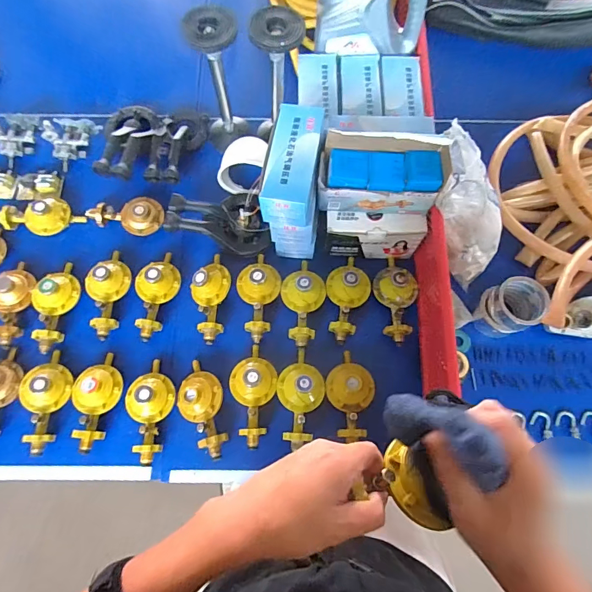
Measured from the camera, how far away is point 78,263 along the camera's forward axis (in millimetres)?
836

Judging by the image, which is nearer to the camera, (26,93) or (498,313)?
(498,313)

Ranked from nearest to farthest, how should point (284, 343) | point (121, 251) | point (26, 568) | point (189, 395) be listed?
point (189, 395) → point (284, 343) → point (121, 251) → point (26, 568)

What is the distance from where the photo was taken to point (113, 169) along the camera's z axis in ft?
2.708

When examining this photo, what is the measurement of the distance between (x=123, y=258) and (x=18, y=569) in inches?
51.32

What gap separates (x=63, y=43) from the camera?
1.098m

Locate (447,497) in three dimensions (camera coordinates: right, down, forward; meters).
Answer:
(0.117, 0.155, 0.313)

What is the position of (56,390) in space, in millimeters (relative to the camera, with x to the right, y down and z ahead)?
(-415, 165, 705)

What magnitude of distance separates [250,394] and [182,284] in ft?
0.843

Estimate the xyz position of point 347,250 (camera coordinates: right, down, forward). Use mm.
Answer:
(103, -90, 802)

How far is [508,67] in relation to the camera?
107.0 cm

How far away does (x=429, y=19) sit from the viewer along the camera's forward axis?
104.6 cm

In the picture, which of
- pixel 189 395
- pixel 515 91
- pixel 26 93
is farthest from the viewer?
pixel 515 91

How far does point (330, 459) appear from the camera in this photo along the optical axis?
1.111 ft

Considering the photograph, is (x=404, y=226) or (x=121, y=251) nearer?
(x=404, y=226)

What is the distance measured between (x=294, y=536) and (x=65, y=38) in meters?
1.352

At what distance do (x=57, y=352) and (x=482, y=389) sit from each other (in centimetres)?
79.8

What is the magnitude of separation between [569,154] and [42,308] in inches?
42.28

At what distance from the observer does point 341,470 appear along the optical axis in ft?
1.084

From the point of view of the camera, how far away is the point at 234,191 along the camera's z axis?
853 millimetres

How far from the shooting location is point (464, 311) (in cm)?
78.1

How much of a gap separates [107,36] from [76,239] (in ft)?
2.108
